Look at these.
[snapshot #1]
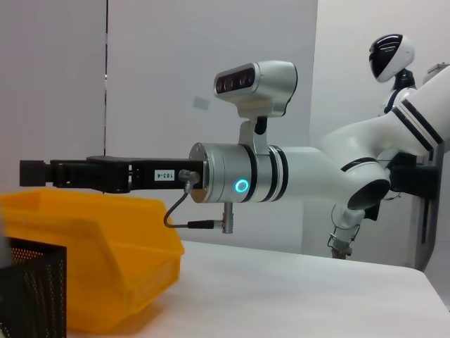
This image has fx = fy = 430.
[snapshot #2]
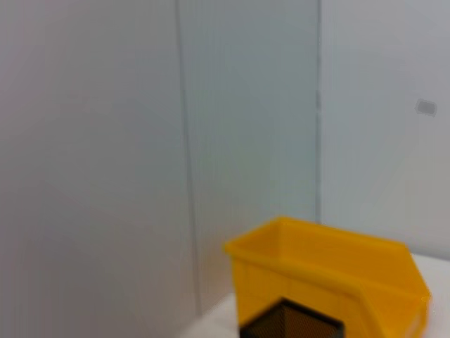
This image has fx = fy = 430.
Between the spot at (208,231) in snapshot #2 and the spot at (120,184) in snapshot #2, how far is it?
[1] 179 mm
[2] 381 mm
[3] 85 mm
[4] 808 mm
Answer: [1]
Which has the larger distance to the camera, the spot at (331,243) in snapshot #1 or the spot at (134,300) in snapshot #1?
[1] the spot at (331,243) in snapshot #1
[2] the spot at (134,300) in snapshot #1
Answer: [1]
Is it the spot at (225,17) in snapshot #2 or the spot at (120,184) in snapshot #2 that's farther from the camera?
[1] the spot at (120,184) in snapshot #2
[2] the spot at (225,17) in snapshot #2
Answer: [2]
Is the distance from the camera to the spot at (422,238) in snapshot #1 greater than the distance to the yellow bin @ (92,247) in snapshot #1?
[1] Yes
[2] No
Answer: [1]
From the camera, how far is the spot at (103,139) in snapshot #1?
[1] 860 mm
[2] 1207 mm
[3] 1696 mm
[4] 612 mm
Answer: [1]
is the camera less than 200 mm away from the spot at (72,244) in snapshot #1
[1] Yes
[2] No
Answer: [2]
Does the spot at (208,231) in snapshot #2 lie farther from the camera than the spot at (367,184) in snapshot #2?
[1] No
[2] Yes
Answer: [1]
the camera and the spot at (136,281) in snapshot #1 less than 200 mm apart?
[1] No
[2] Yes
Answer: [1]
